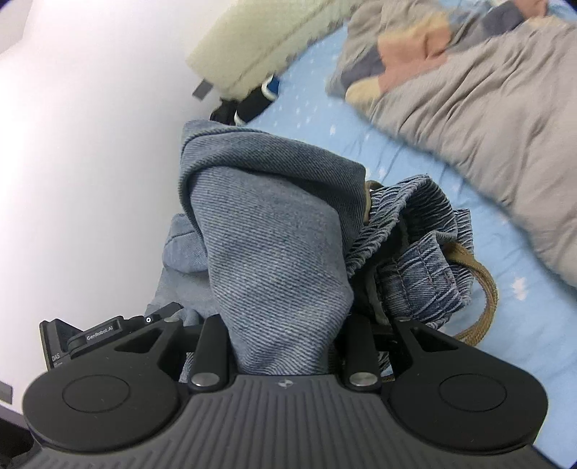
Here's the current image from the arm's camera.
Q1. How far does the camera sit from the spot at <193, 68>? Use cm.
A1. 133.2

Q2. From this vantage point, how far off is the spot at <175, 31>? Use cm.
A2. 112.5

Q3. How far into the scene is the spot at <430, 174>, counting from the camera? Use cm.
A3. 49.3

Q4. closer one? the spot at <183, 63> / the spot at <400, 58>
A4. spot at <400, 58>

Q5. Please compute the straight-line distance between the spot at <400, 58> and the spot at <193, 68>. Use cm.
A5. 132.3

Q6. Tell me the distance from the camera to the spot at <149, 88>. Use cm.
A6. 142.7

Q7. Compute the norm of the vector from the spot at <149, 88> to the spot at <175, 31>. Use cm.
A7. 45.4

Q8. Guess how far the spot at <318, 293> is from the lens. Use cm.
A8. 7.3

